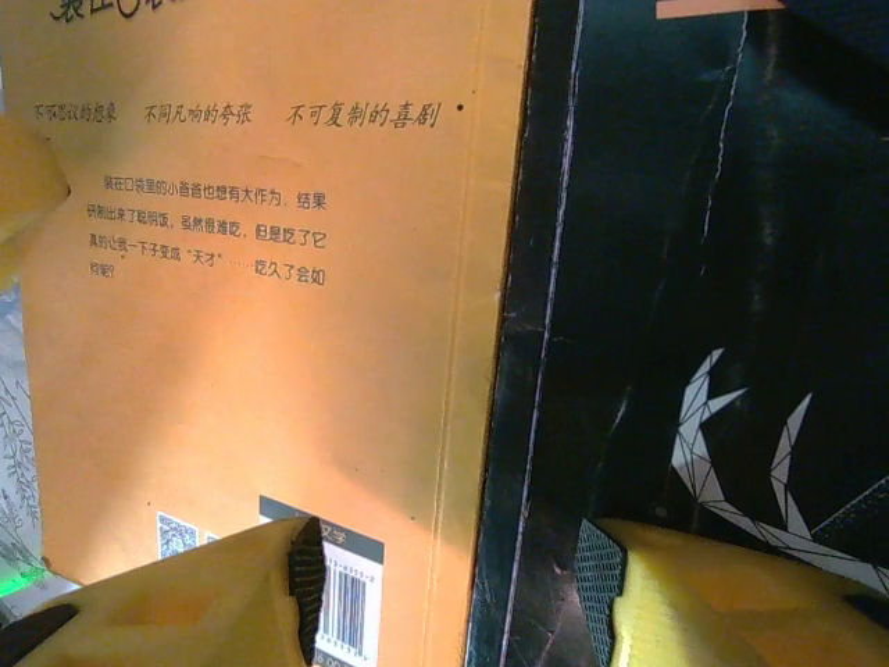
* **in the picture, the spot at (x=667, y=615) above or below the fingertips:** below
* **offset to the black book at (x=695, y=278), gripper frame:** right 35 millimeters / up 46 millimeters / forward 5 millimeters
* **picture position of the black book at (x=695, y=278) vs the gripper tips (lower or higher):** higher
